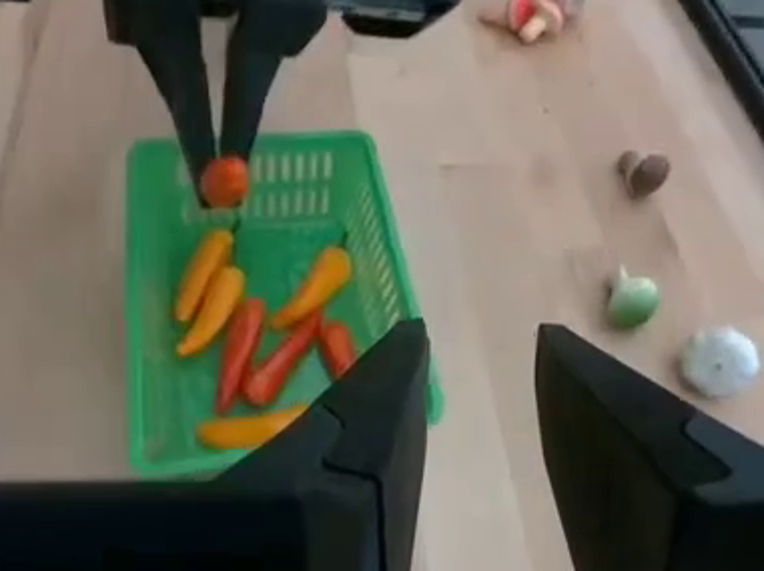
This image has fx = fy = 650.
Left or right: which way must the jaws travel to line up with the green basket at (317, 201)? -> Left.
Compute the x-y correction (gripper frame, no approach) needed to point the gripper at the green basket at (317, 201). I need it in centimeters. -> Left by 6.9 centimeters, down by 4.8 centimeters.
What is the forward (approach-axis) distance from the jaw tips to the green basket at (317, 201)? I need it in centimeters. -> Roughly 23.3 centimeters.
